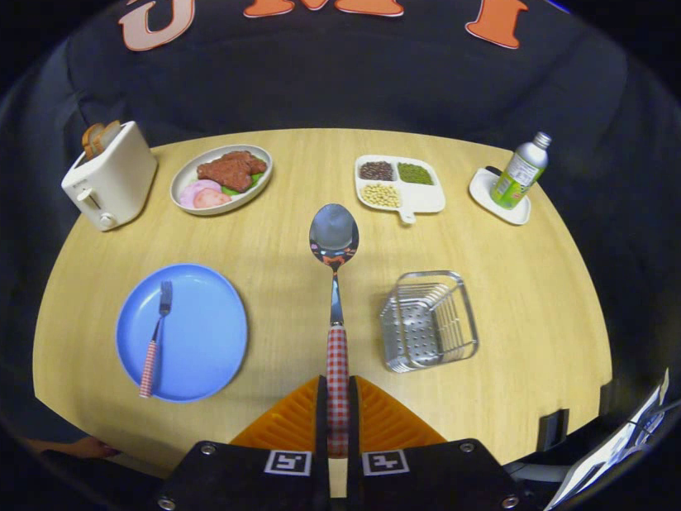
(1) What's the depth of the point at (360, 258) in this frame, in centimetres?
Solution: 36.8 cm
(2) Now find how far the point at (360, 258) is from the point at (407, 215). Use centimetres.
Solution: 10.7 cm
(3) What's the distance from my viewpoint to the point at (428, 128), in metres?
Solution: 0.656 m
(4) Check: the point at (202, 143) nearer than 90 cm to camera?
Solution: yes
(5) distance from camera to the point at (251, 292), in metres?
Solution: 0.335 m
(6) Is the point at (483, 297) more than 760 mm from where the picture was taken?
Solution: no
